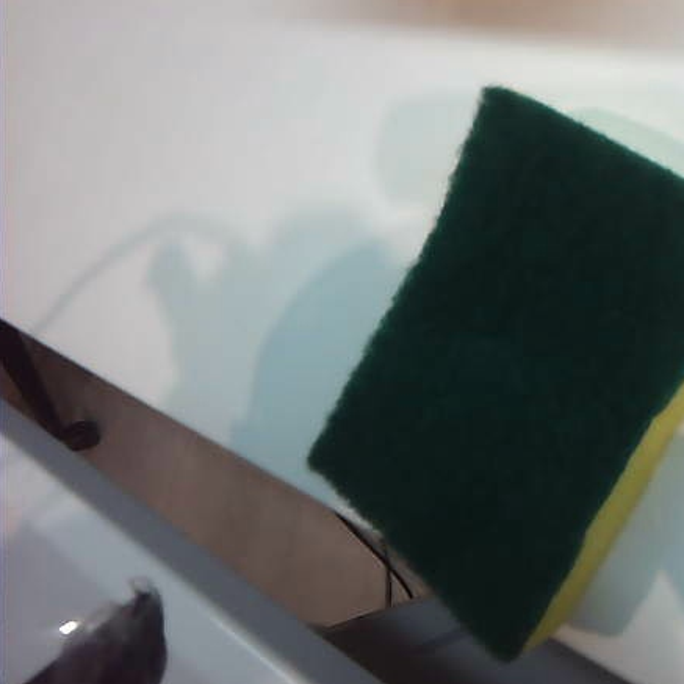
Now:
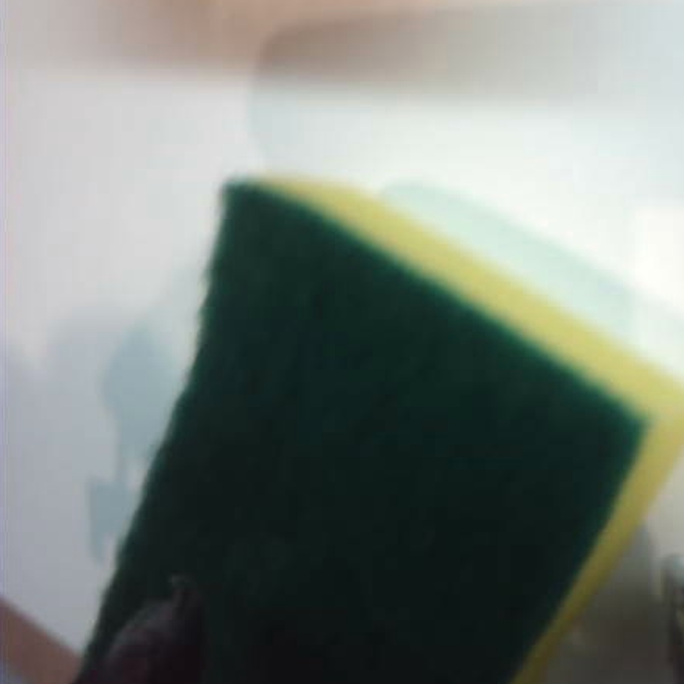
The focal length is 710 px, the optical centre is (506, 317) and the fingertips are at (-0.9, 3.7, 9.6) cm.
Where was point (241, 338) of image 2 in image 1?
[481, 194]
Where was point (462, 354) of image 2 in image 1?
[646, 195]
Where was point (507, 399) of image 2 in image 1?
[676, 221]
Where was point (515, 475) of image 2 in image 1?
[677, 270]
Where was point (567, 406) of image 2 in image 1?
out of view
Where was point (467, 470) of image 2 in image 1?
[641, 270]
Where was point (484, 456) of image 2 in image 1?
[655, 260]
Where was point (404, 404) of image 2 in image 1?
[599, 231]
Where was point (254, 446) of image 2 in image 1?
[481, 267]
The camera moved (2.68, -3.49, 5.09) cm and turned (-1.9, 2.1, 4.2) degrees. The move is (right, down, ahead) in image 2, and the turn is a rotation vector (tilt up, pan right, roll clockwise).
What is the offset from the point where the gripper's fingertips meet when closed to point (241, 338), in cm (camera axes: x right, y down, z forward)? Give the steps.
Match in image 1: (481, 194)
Lens distortion: small
Corrected for the turn = (481, 194) rotated by (1.9, -2.1, -4.2) degrees = (445, 172)
Parallax in x = 445 - 241 = 204 px
Pixels from centre = 445 - 506 = -61 px
Depth = (focal length × move right - pixels from centre × move ahead) / parallax = (710 × 2.68 - (-61) × 5.09) / 204 = (1902.8 - (-310.49)) / 204 = 2213.29 / 204 = 10.8 cm
Right of the camera = (x - centre x) × depth / focal length = (241 - 506) × 10.8 / 710 = -4.0 cm
Down from the camera = (y - centre y) × depth / focal length = (338 - 317) × 10.8 / 710 = 0.3 cm
From the fingertips = (right, down, depth) - fingertips = (-4.0, 0.3, 10.8) - (-0.9, 3.7, 9.6) = (-3.1, -3.4, 1.2) cm
If I closed now, would that point be between the fingertips? no
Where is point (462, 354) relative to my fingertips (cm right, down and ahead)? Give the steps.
Match in image 1: (646, 195)
Lens distortion: small
Corrected for the turn = (646, 195) rotated by (1.9, -2.1, -4.2) degrees = (610, 162)
Parallax in y = 162 - 354 = -192 px
Pixels from centre = 162 - 317 = -155 px
Depth = (focal length × move down - pixels from centre × move ahead) / parallax = (710 × (-3.49) - (-155) × 5.09) / (-192) = (-2477.9 - (-788.95)) / (-192) = -1688.95 / (-192) = 8.8 cm
Right of the camera = (x - centre x) × depth / focal length = (462 - 506) × 8.8 / 710 = -0.5 cm
Down from the camera = (y - centre y) × depth / focal length = (354 - 317) × 8.8 / 710 = 0.5 cm
From the fingertips = (right, down, depth) - fingertips = (-0.5, 0.5, 8.8) - (-0.9, 3.7, 9.6) = (0.4, -3.2, -0.8) cm
If I closed now, would that point be between the fingertips? no
